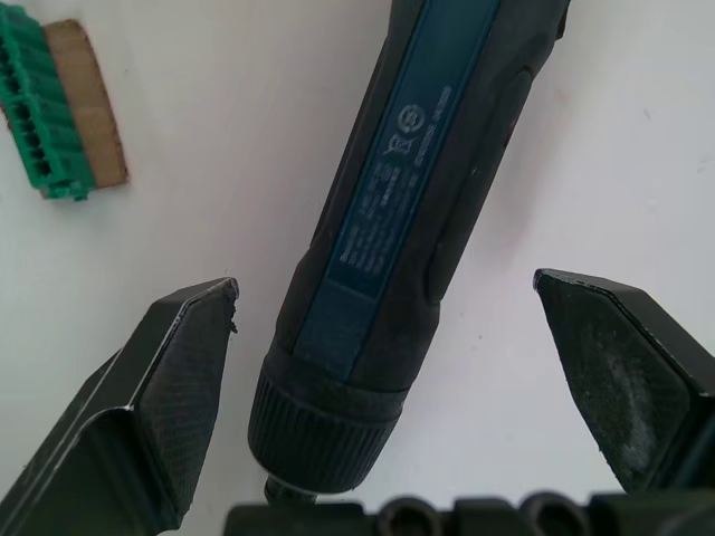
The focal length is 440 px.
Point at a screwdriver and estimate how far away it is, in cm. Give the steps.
Position in the image: (460, 61)
Endpoints: (322, 209), (456, 266)
Apparent size = sqrt((456 - 322)^2 + (266 - 209)^2) = 146 px
Physical size: about 3.2 cm
Depth = focal length * physical size / apparent size = 440 * 3.2 / 146 = 9.6 cm
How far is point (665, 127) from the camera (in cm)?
12.0
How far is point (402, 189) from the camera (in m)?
0.091
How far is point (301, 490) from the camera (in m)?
0.101
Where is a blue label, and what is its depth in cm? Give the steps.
Position in the image: (453, 27)
Endpoints: (364, 167), (422, 190)
Apparent size = sqrt((422 - 364)^2 + (190 - 167)^2) = 62 px
Physical size: about 1.3 cm
Depth = focal length * physical size / apparent size = 440 * 1.3 / 62 = 9.2 cm
